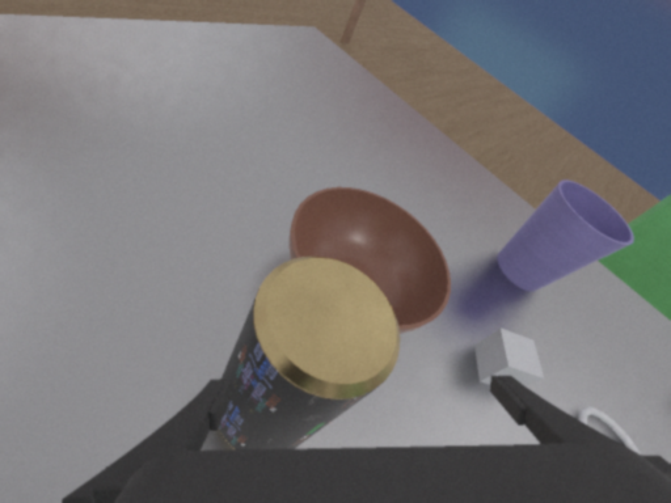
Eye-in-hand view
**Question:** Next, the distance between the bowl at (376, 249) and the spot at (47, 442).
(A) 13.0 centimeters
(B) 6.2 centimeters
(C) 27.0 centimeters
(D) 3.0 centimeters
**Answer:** C

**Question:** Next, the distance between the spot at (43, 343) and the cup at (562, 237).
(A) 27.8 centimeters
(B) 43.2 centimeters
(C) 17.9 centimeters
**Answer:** B

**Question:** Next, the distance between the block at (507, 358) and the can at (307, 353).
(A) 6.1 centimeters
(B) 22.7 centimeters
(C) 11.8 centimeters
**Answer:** B

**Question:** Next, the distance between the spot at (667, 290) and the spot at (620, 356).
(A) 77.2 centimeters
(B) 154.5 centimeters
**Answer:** B

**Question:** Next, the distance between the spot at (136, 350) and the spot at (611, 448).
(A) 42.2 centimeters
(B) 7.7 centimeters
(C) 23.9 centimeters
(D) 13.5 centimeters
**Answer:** C

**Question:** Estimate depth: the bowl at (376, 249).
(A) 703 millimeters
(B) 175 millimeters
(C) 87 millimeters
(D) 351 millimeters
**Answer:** D

